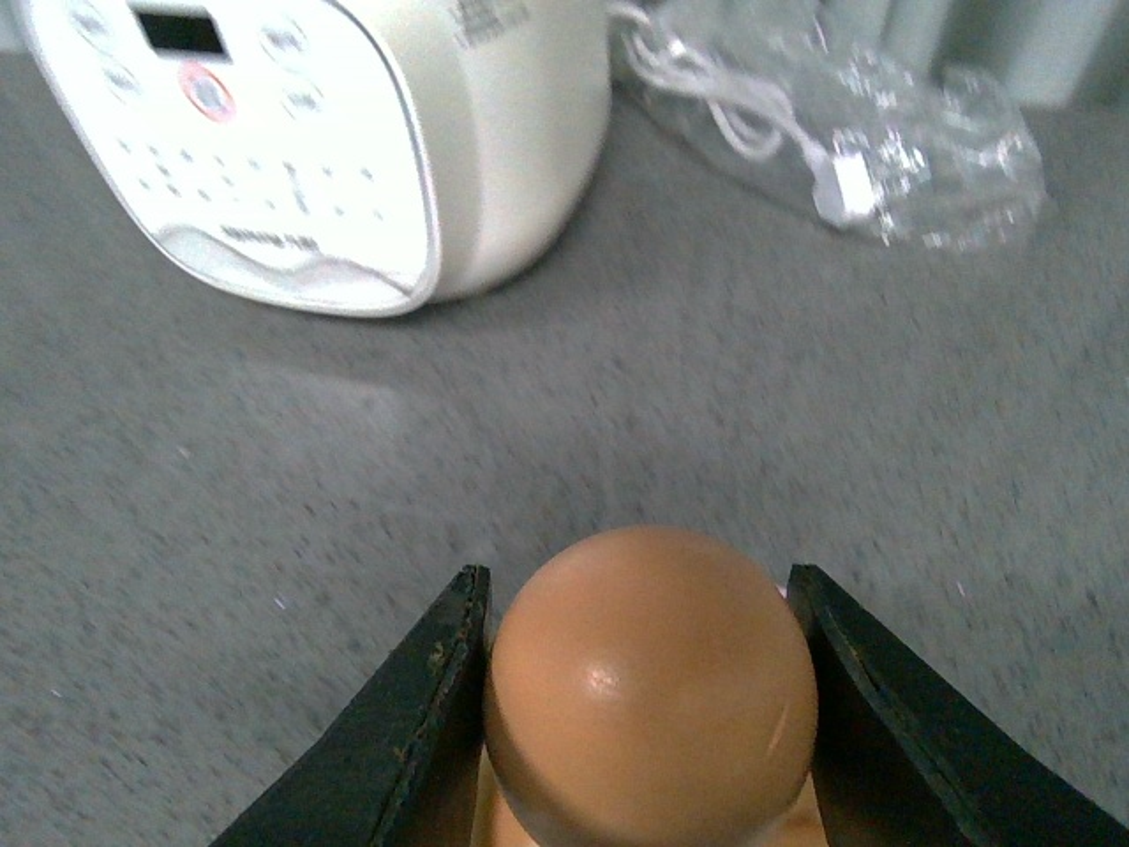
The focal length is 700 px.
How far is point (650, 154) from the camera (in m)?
0.420
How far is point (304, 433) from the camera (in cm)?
29.1
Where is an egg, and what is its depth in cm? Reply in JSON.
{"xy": [648, 704], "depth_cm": 7.2}
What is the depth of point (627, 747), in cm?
7.2
